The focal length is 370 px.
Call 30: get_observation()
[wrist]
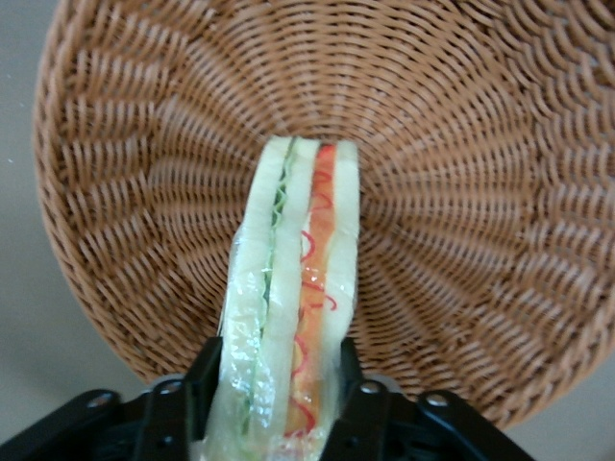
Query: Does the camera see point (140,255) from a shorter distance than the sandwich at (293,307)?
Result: No
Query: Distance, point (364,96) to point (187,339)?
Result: Approx. 17.4 centimetres
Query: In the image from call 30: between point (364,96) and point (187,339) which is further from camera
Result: Point (187,339)
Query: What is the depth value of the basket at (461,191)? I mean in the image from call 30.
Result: Approx. 19.8 centimetres
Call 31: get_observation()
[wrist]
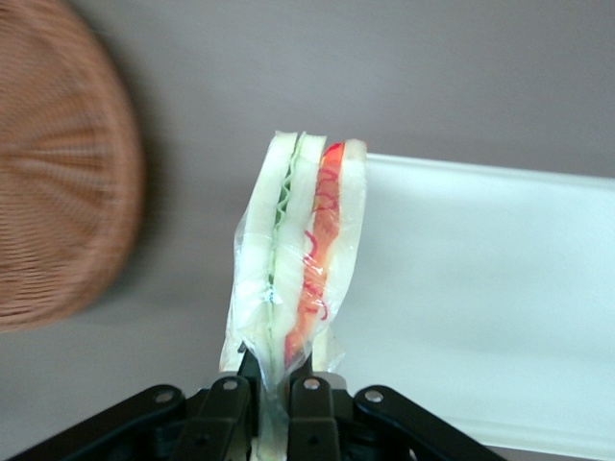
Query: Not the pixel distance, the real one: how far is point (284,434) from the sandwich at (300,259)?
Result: Approx. 6.6 centimetres
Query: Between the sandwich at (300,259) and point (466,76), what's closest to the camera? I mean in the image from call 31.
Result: The sandwich at (300,259)
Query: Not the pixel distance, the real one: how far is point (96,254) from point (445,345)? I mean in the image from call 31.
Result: Approx. 31.8 centimetres
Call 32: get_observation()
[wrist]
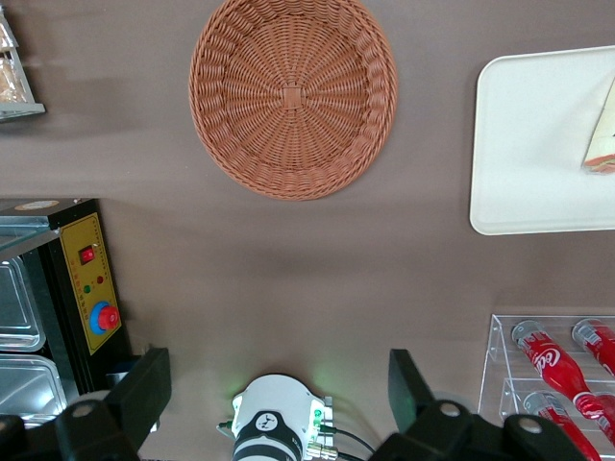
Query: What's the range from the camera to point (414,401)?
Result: Approx. 11.3 centimetres
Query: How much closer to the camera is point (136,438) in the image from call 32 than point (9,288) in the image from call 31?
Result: 20.9 centimetres
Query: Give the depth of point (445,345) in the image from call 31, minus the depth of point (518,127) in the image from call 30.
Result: 15.8 centimetres
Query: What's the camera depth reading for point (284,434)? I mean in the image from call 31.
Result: Approx. 13.3 centimetres
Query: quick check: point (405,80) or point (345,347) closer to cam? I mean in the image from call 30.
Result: Point (345,347)
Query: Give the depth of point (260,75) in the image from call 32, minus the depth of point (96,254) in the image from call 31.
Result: 24.0 centimetres
